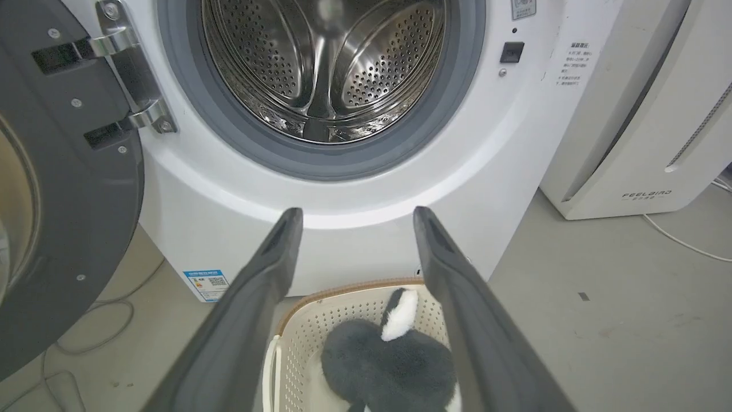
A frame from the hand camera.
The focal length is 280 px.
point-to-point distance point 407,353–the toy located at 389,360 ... 0.029 m
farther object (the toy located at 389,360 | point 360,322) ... Point 360,322
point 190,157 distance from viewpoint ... 0.374 m
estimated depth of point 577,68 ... 0.311 m
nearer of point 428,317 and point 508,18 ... Point 508,18
